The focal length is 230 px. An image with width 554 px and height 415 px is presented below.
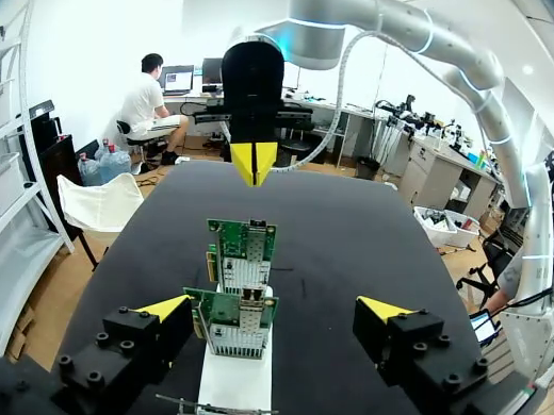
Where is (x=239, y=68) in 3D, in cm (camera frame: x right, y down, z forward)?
(-3.9, -14.8, 20.3)

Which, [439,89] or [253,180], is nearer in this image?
[253,180]

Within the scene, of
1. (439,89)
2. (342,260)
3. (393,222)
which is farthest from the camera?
(439,89)

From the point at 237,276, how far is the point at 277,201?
0.289 meters

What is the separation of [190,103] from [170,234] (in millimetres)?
2667

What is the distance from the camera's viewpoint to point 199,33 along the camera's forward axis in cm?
212.4

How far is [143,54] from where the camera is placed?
2035mm

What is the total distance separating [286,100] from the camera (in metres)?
2.231

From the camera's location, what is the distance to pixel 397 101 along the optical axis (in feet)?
7.887

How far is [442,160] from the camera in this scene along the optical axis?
1.456m

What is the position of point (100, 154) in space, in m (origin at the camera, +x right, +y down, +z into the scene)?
(-1.548, -0.489, 1.489)

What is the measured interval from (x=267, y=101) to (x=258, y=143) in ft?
0.237

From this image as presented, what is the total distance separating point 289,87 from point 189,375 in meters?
2.735

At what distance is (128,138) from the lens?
1728 millimetres

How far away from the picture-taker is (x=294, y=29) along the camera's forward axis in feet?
0.877

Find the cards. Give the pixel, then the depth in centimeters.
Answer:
[239, 320], 15.4 centimeters

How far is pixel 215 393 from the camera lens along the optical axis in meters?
0.176
